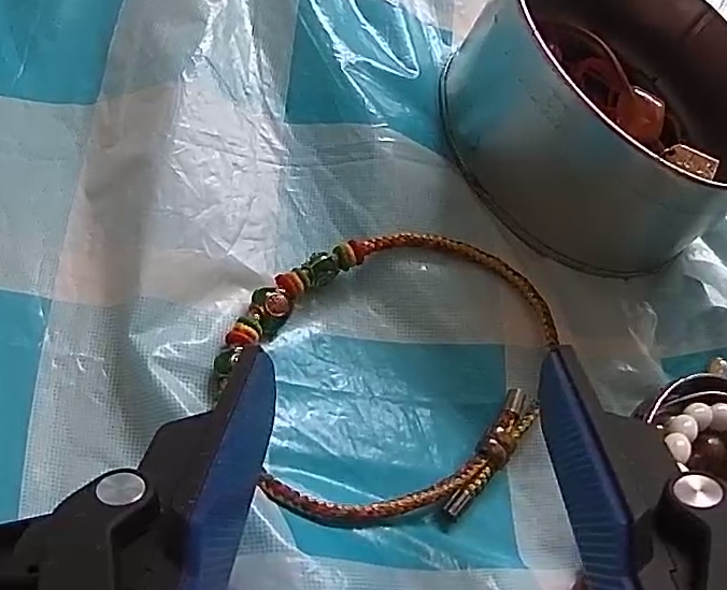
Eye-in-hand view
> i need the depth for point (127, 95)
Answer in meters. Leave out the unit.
0.158
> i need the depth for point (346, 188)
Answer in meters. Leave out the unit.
0.164
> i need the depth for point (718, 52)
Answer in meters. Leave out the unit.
0.189
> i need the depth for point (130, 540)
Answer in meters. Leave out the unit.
0.077
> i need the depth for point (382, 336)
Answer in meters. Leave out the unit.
0.151
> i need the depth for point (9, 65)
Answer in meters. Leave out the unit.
0.156
